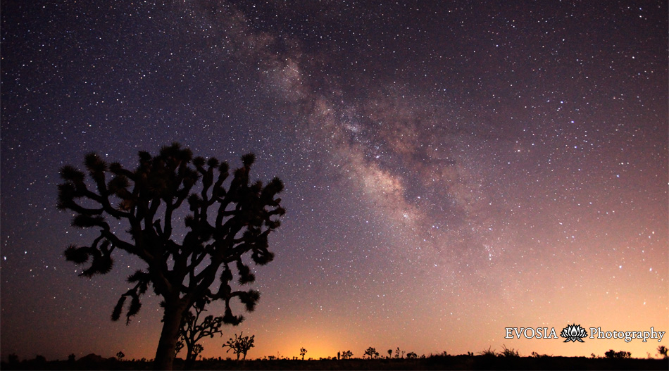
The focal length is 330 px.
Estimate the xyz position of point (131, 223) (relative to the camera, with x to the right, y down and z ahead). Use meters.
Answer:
(-6.07, 1.14, 9.91)

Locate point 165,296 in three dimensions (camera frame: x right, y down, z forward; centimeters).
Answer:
(-528, 346, 1040)

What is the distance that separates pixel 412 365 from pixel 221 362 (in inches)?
455

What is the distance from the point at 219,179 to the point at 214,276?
345cm

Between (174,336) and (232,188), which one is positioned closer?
(174,336)

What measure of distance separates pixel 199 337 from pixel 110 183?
9.78 m

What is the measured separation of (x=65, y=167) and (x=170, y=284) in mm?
4525

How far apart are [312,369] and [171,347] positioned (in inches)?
218

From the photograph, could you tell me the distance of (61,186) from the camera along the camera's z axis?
9.48 meters

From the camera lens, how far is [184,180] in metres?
11.4

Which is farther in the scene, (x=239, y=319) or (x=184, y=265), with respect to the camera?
(x=239, y=319)

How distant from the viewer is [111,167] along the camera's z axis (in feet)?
33.3

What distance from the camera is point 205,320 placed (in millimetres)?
16125

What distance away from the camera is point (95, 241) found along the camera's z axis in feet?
33.0

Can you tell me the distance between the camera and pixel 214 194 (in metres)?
12.0

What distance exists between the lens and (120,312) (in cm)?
1138

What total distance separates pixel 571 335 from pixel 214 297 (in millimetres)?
12485

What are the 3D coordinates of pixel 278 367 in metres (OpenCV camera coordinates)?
(-2.43, 7.88, 14.39)

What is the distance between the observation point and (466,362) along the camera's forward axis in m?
10.4

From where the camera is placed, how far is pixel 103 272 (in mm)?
9938

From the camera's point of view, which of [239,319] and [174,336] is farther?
[239,319]
